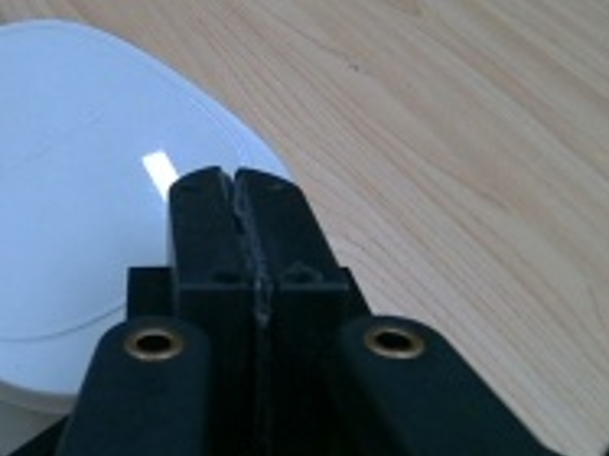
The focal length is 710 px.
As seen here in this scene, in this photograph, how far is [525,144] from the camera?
0.342m

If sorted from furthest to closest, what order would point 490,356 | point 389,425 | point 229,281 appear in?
point 490,356, point 229,281, point 389,425

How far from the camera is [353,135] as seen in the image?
0.327 meters

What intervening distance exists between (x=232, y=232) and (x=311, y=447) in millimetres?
28

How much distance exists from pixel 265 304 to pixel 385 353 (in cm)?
1.6

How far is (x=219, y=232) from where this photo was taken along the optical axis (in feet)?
0.297

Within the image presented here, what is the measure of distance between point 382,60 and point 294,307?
30.8cm

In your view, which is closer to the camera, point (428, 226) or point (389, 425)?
point (389, 425)

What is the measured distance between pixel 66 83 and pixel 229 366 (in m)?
0.095

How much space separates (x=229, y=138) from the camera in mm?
144

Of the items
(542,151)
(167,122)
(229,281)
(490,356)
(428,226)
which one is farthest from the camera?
(542,151)

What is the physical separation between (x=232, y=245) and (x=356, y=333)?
0.021 metres

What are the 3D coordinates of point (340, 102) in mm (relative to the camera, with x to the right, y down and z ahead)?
(16, -60, 341)

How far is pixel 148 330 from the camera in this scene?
0.235 feet

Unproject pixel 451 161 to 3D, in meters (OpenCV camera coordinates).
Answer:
(0.062, -0.030, 0.325)

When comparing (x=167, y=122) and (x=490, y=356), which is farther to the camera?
(x=490, y=356)

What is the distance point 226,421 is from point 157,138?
7.6 cm

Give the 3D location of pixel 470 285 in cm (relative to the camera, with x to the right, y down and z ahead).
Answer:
(5.9, 2.0, 28.0)

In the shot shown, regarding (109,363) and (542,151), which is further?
(542,151)

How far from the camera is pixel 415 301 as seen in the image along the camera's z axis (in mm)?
270

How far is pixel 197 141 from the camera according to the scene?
0.142m

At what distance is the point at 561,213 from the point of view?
0.315 m

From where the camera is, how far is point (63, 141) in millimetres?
136
